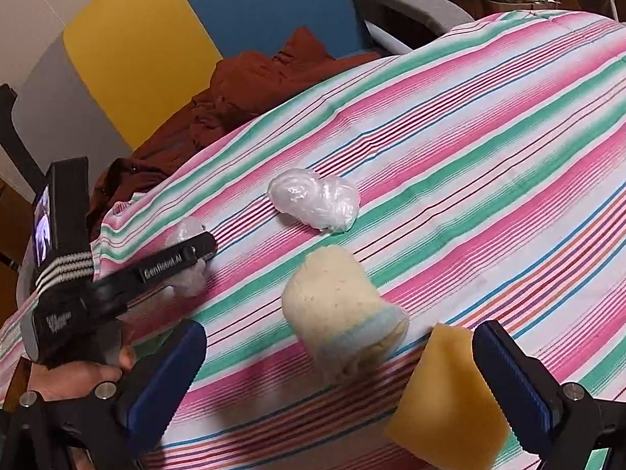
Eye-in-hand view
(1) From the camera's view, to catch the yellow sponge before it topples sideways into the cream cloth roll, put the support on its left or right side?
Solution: left
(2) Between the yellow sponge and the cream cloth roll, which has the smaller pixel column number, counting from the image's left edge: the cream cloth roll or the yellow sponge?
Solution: the cream cloth roll
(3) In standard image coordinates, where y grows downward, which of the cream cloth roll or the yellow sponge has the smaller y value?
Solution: the cream cloth roll
